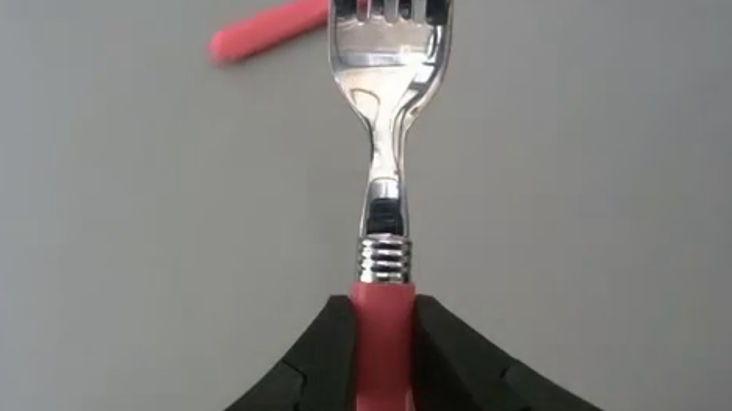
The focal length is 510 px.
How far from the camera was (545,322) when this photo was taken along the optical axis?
0.237m

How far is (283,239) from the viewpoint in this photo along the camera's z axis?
0.244m

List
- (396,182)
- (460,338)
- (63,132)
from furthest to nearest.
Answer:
(63,132) > (396,182) > (460,338)

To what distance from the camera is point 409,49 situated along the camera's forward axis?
0.108 m

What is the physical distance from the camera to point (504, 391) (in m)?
0.065

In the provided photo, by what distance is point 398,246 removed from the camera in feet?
0.326

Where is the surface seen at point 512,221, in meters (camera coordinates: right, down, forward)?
(0.070, 0.008, 0.247)

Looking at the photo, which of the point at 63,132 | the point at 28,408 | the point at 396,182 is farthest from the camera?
the point at 63,132

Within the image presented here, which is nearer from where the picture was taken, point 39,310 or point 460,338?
point 460,338

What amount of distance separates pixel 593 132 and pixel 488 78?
2.27 inches

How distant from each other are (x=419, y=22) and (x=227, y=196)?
6.50 inches

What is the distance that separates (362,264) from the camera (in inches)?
3.90

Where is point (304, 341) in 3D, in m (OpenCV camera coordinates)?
(-0.010, 0.022, 0.080)

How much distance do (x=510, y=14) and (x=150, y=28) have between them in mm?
190

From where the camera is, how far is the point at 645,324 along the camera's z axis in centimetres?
23.8

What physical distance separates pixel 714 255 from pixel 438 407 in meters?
0.225

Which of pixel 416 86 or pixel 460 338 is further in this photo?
pixel 416 86

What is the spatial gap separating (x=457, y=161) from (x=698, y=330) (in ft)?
0.443

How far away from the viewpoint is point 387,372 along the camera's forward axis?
0.093 meters

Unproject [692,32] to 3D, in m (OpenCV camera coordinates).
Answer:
(0.165, -0.088, 0.270)

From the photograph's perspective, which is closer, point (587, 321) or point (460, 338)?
point (460, 338)

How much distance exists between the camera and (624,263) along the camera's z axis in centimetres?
24.4

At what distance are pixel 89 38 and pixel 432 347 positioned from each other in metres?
0.269
